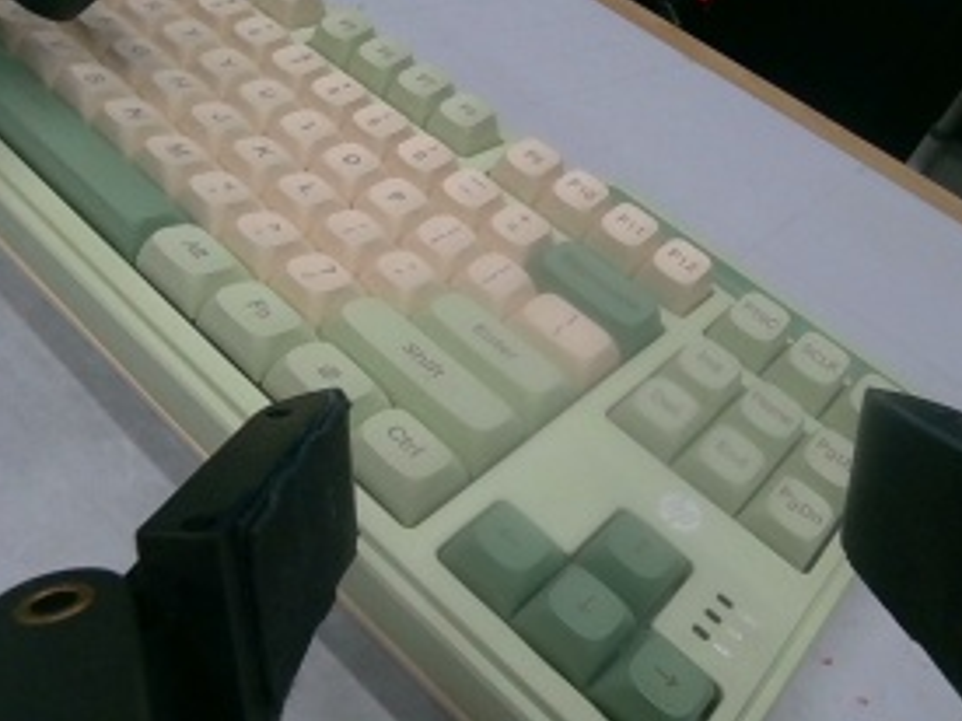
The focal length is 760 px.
Not the length, the width: how wide is the ctrl key located at (411, 474) in centimetres? Return JSON.
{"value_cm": 2.3}
Who's farther from the camera here, the ctrl key located at (411, 474) or the keyboard located at (288, 215)? Return JSON.
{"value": "keyboard"}
